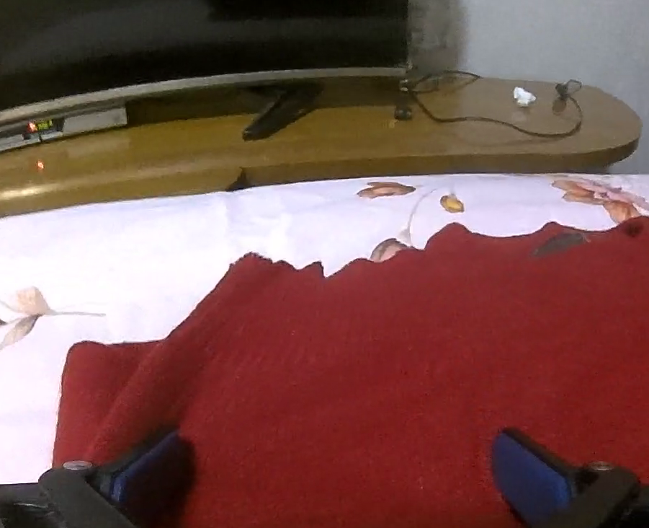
distance camera to the spot at (100,112) (inches) = 28
the spot at (336,19) → the spot at (567,30) length (inches) = 24
est. distance the spot at (135,270) to the spot at (262,104) (inches) = 22
foreground pick, the spot at (336,19) vs the spot at (183,247) = spot at (183,247)
the spot at (100,112)–the spot at (404,288) distance (inches) = 26
the spot at (262,104) observed depth (inches) = 30
